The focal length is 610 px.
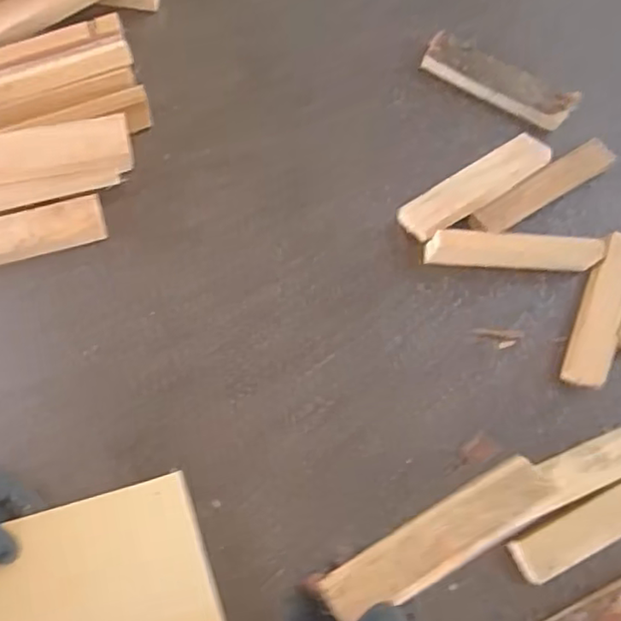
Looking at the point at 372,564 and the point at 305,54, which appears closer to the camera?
the point at 372,564

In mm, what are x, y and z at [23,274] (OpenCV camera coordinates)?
(-281, -34, 573)

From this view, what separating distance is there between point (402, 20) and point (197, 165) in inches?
11.04

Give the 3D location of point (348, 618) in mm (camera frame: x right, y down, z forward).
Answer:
(22, 181, 340)

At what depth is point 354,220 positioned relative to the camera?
0.644 meters

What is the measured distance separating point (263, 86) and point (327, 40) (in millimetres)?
91

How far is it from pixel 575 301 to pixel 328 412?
26.9cm

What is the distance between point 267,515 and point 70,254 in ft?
1.030

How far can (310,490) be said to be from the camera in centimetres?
54.1

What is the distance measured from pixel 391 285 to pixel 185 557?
0.324 meters

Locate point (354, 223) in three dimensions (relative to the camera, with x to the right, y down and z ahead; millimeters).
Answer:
(38, -81, 643)

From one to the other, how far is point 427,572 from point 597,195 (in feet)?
1.579

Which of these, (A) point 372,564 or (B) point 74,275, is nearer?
(A) point 372,564

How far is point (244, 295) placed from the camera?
1.948 feet

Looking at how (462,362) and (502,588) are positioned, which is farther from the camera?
(462,362)

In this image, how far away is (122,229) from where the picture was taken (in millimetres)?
598

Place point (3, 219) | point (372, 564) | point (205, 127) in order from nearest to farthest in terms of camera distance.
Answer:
1. point (372, 564)
2. point (3, 219)
3. point (205, 127)

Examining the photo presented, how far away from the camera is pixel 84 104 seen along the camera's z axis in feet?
1.934

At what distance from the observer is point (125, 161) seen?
1.892 ft

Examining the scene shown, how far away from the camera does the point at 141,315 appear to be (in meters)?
0.572

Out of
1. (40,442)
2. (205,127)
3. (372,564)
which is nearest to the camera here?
(372,564)

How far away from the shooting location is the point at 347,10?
72.6cm

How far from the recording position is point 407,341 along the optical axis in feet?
1.990
